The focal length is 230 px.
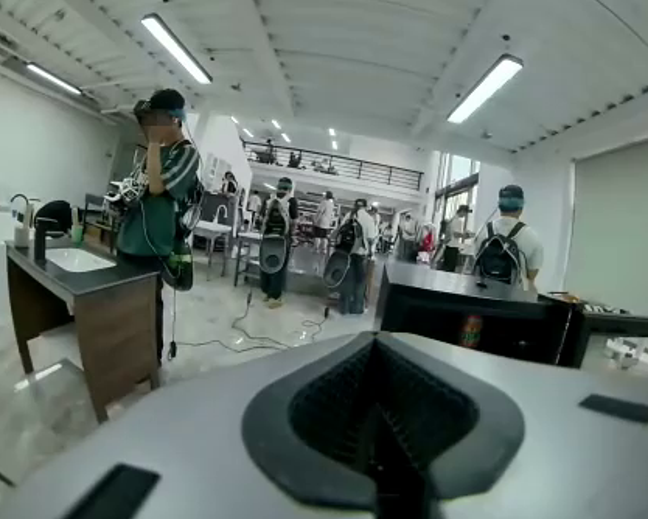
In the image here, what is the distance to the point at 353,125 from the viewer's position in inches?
120.24

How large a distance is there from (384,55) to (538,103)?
174.5 cm

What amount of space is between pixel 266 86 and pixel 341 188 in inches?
88.21

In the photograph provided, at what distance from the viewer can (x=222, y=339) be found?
1955 mm

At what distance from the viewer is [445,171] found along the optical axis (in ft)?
12.431

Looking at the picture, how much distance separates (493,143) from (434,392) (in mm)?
3988

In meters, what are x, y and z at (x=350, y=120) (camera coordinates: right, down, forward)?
(0.334, -2.033, 3.040)

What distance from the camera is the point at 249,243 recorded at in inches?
129.13

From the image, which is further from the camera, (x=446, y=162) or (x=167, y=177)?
(x=446, y=162)

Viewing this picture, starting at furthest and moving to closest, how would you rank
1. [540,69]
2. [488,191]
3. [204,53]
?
1. [488,191]
2. [204,53]
3. [540,69]

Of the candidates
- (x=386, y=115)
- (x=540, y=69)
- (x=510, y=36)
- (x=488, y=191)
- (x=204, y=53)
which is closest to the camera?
(x=510, y=36)

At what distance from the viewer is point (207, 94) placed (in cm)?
305.3

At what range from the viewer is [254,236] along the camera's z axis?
323.7cm

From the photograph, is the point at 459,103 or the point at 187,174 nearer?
the point at 187,174

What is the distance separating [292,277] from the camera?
3.578 meters

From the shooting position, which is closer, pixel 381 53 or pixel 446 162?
pixel 381 53

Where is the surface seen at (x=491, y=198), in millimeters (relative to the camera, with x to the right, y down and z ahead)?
(2876, -1000, 3289)

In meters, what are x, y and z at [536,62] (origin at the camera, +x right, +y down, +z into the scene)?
(1.718, -1.601, 1.012)

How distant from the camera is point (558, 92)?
1.183 metres

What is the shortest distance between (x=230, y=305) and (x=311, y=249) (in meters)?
1.389

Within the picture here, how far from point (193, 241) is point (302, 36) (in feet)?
10.535

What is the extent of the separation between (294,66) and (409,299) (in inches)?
111.87

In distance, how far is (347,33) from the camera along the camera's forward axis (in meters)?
1.465
